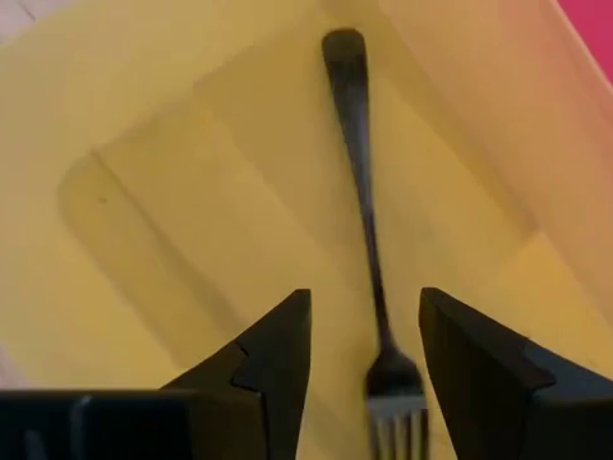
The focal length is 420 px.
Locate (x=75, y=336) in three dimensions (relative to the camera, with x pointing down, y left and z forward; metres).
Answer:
(0.042, 0.090, 0.167)

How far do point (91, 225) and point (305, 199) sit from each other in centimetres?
8.7

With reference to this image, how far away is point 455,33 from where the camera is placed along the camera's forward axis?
192 mm

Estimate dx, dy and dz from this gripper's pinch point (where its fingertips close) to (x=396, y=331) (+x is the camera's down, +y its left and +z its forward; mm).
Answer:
(26, -23, 72)

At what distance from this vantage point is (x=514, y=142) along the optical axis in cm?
19.3

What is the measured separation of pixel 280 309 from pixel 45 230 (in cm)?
12.6

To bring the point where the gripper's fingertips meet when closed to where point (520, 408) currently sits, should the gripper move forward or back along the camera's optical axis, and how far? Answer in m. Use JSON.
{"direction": "back", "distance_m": 0.050}

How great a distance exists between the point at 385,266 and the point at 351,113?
0.069m

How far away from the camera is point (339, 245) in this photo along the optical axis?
0.180 m

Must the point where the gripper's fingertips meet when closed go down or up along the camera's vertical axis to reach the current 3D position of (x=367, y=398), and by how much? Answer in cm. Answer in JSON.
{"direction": "down", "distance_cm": 5.3}

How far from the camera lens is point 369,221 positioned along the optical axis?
0.182 m

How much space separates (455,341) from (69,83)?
6.88 inches

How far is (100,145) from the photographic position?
0.172m

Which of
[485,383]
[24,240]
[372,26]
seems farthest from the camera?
[372,26]

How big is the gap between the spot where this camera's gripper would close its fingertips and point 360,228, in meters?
0.076

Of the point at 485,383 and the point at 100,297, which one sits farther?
the point at 100,297

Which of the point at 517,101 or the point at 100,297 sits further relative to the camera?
the point at 517,101

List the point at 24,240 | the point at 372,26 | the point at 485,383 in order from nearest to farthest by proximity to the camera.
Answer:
1. the point at 485,383
2. the point at 24,240
3. the point at 372,26

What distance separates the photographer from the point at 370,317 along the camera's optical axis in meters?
0.180

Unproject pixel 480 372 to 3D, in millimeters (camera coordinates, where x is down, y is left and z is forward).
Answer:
(25, -31, 71)

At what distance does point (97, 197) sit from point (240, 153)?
0.059 m

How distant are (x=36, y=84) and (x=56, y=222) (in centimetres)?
5.6

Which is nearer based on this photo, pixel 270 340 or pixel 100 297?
pixel 270 340

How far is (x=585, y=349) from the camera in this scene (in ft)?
0.625

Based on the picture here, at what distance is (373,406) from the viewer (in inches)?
6.87

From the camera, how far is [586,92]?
0.199 meters

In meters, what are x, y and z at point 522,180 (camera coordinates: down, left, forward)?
(-0.024, -0.104, 0.192)
